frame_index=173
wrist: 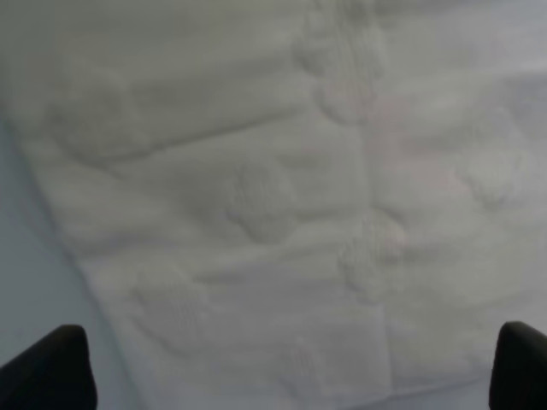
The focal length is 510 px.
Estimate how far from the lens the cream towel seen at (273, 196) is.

195mm

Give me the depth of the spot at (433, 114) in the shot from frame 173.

185mm

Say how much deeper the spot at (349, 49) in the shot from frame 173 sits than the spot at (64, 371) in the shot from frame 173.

66mm

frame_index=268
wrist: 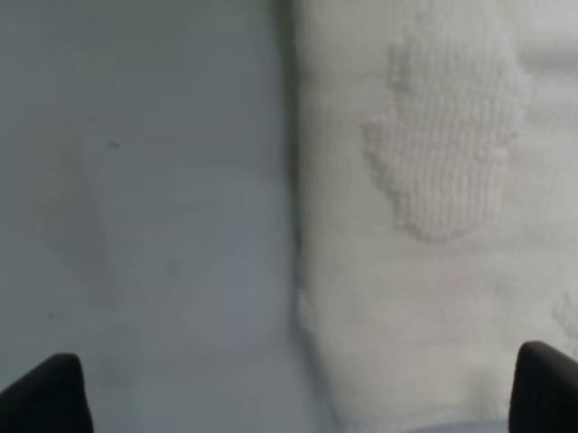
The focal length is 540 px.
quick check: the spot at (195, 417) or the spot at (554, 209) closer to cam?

The spot at (554, 209)

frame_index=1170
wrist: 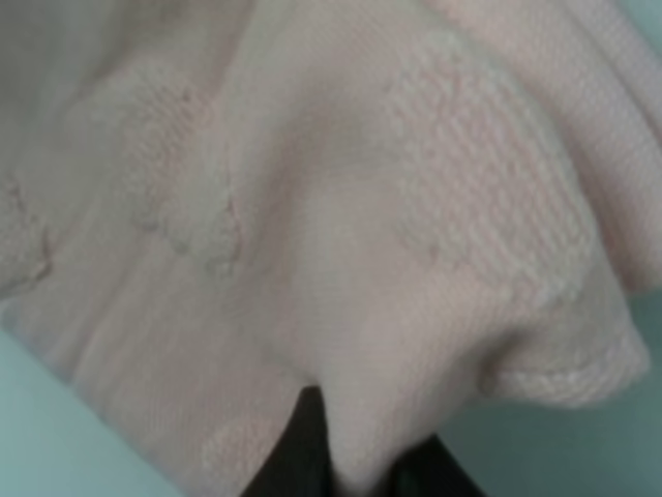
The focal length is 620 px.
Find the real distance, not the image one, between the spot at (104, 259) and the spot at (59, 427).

52mm

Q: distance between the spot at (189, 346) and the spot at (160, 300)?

12mm

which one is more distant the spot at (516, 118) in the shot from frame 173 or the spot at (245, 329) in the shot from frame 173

The spot at (245, 329) in the shot from frame 173

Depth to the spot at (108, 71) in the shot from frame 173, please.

168mm

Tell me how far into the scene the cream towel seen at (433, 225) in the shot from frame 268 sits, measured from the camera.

120mm

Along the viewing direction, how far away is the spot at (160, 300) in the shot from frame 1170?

141mm

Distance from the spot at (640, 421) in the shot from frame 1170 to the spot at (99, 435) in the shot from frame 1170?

128mm

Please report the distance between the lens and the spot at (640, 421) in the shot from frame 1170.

132mm

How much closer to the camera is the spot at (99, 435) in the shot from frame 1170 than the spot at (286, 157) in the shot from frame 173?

26mm

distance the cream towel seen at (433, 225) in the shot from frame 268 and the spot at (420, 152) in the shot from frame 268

18mm

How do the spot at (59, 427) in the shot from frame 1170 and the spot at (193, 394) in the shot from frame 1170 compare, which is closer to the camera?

The spot at (193, 394) in the shot from frame 1170

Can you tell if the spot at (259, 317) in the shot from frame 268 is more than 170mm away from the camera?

No

